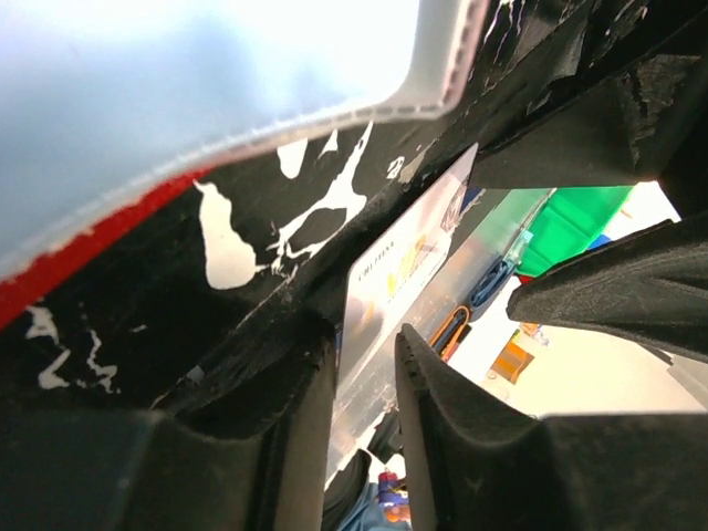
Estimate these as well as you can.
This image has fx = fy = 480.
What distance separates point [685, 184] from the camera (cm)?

Estimated at 17.0 cm.

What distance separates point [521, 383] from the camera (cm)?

Estimated at 247.8 cm.

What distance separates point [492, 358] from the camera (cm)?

Estimated at 249.1 cm.

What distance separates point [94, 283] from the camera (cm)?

Estimated at 5.2 cm.

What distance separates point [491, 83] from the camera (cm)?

Estimated at 12.5 cm.

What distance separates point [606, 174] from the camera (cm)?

Estimated at 17.6 cm.

